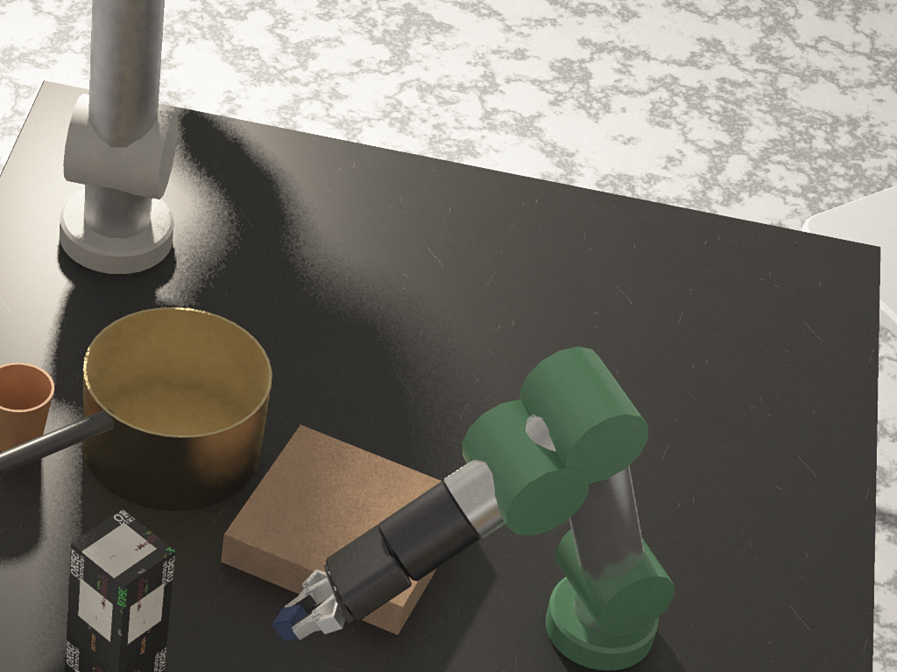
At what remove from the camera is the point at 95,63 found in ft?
8.915

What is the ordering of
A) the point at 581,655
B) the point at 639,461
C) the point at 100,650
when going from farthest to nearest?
the point at 639,461
the point at 581,655
the point at 100,650

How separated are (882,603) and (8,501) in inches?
55.92

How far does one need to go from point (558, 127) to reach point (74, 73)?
827 mm

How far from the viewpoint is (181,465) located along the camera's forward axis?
2569 millimetres

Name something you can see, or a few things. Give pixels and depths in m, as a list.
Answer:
- cup [23, 402]: 2.666 m

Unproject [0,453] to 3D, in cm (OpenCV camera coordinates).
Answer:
(-44.8, 11.8, 245.4)

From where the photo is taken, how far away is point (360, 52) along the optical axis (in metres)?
4.291

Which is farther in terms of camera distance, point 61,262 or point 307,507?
point 61,262

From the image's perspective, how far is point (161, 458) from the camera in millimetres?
2561

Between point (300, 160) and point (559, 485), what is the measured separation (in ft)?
3.033

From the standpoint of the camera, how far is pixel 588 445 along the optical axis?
7.425 ft

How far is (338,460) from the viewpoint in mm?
2645

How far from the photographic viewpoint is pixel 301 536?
100.66 inches

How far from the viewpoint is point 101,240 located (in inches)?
112.95

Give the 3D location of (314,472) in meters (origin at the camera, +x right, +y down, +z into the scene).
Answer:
(-0.144, 0.146, 2.628)

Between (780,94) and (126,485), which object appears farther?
(780,94)

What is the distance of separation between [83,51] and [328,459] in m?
1.731
